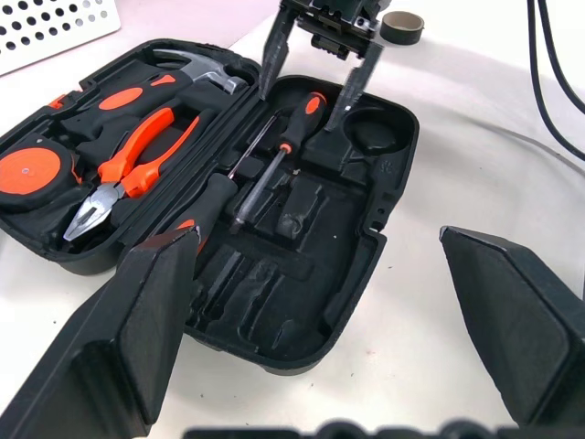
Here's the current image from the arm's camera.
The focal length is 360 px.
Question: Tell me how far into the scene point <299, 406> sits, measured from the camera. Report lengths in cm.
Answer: 19.4

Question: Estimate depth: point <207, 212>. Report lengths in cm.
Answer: 23.7

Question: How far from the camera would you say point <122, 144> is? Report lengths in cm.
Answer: 27.0

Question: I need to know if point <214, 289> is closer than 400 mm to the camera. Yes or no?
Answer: Yes

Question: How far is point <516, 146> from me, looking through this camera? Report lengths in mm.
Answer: 325

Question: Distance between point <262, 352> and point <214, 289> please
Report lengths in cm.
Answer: 4.8

